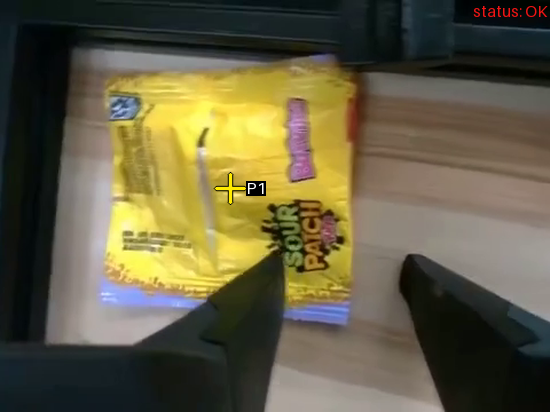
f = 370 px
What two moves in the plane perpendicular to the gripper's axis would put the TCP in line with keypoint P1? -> Left: 3.3 cm, then up: 2.8 cm
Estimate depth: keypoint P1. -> 9.6 cm
